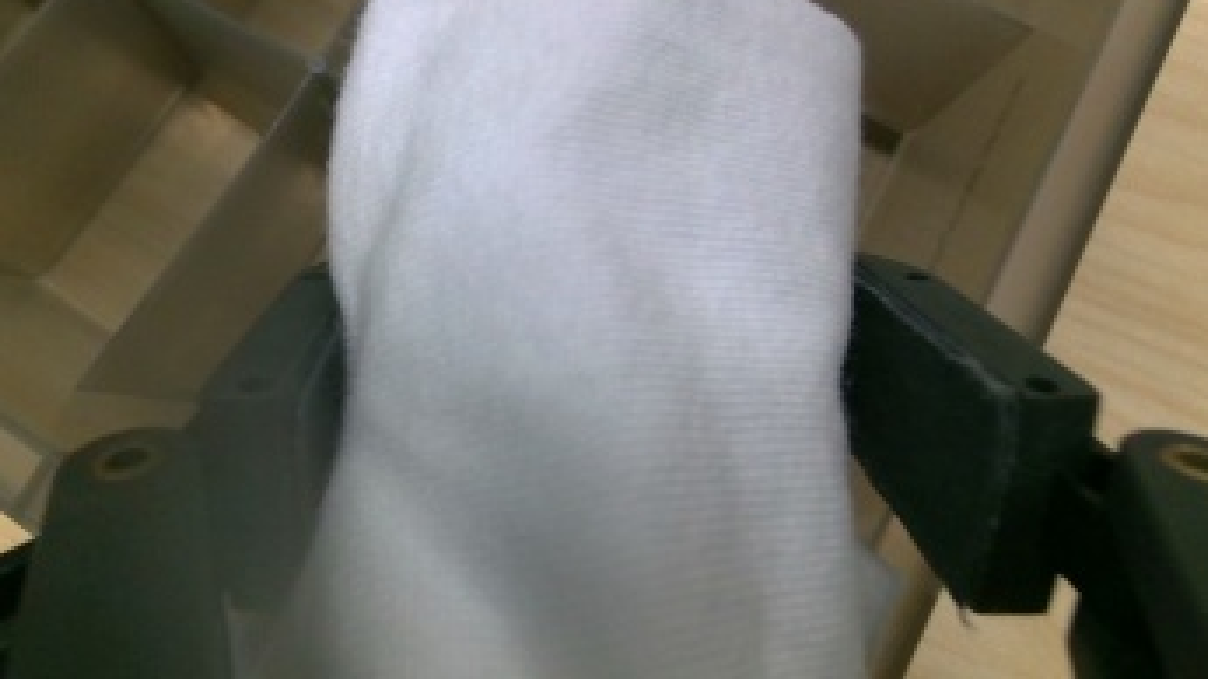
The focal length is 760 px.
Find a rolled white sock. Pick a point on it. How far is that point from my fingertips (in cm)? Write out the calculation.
Where the fingertips would meet: pixel (598, 302), depth ≈ 11.2 cm
Rolled white sock: pixel (593, 274), depth ≈ 7.0 cm
Forward = object depth - fingertip depth = 7.0 - 11.2 = -4.2 cm
Right of the fingertips ≈ -0.4 cm
Down from the fingertips ≈ -0.5 cm
Straight-line distance = √(forward² + right² + down²) = √((-4.2)² + (-0.4)² + (-0.5)²) = 4.2 cm
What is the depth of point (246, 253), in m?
0.159
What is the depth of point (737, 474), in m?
0.068
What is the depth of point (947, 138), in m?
0.160
